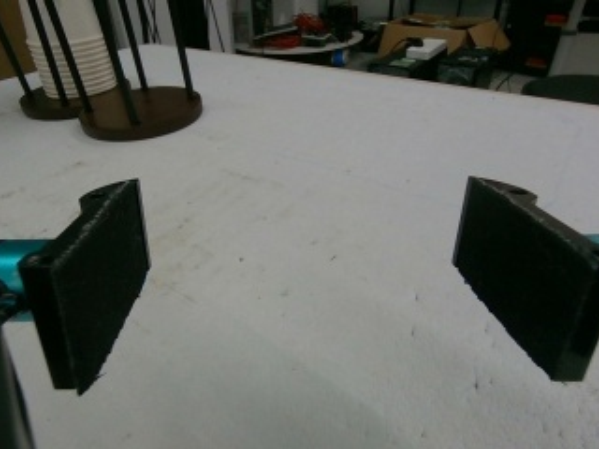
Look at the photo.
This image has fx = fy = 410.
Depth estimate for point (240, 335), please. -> 6.3 inches
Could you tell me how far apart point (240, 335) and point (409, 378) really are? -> 2.5 inches
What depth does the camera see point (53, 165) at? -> 11.2 inches
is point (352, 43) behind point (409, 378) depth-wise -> yes
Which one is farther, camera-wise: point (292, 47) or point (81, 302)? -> point (292, 47)
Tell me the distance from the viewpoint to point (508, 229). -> 3.7 inches
